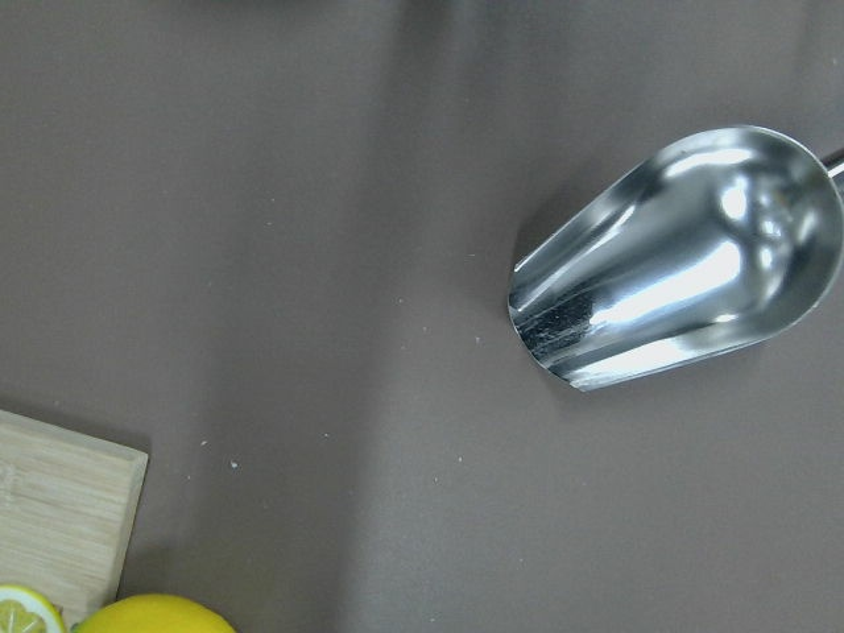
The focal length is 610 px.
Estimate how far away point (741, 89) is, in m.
0.302
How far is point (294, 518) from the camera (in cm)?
32.0
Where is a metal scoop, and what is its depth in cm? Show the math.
Pixel: (707, 251)
Edges: (653, 158), (712, 355)
Size in pixels = sqrt((712 - 653)^2 + (355 - 158)^2) = 206 px
True size ≈ 9.6 cm
Distance = focal length * true size / size in pixels = 610 * 9.6 / 206 = 28.4 cm
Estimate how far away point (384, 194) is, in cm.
31.0
